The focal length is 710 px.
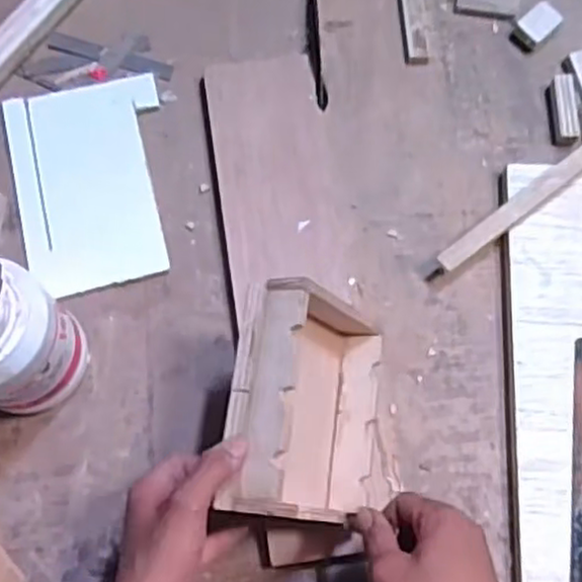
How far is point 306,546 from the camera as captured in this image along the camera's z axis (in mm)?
566

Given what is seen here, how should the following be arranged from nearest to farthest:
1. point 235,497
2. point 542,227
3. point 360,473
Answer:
point 235,497
point 360,473
point 542,227

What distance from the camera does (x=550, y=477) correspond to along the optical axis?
1.929 ft

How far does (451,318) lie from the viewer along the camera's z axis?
25.39 inches

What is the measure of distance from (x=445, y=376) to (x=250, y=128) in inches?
11.51

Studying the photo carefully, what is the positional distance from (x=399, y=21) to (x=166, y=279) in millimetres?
355

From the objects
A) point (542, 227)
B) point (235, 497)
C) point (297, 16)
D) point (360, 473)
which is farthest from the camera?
point (297, 16)

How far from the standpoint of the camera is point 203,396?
24.38 inches

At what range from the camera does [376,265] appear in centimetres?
65.9

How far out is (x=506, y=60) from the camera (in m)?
0.729

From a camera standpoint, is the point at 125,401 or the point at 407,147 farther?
the point at 407,147

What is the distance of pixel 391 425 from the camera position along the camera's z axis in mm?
612

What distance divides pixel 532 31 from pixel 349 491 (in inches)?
19.15

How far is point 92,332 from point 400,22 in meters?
0.433

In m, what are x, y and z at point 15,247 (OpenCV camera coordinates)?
(-0.249, -0.039, 0.653)

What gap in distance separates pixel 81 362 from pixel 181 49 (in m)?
0.329

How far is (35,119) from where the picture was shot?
0.686 m

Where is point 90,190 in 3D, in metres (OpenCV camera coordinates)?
(-0.185, -0.092, 0.669)

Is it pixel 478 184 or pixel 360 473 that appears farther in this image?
pixel 478 184

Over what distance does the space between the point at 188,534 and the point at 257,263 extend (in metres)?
0.274

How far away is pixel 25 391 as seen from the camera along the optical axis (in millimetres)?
527

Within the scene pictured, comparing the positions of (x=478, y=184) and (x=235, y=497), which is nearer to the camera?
(x=235, y=497)

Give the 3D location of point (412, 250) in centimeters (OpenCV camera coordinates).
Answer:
(11.3, -3.7, 66.5)
